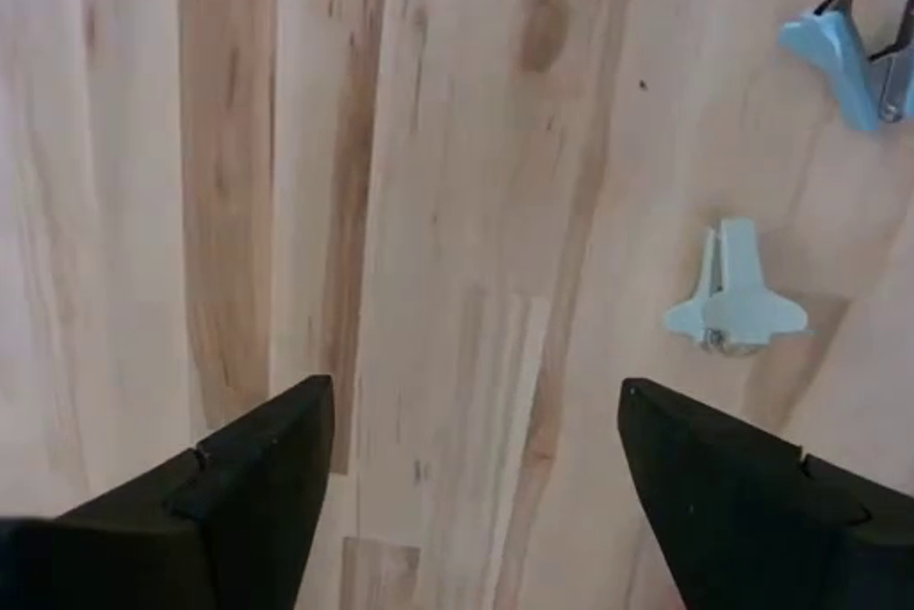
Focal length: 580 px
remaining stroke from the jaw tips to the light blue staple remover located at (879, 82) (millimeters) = 127
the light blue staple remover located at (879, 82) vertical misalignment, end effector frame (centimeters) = up: 6
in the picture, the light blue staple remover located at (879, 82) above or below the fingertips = above
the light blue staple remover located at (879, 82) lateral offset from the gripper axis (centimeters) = right: 15
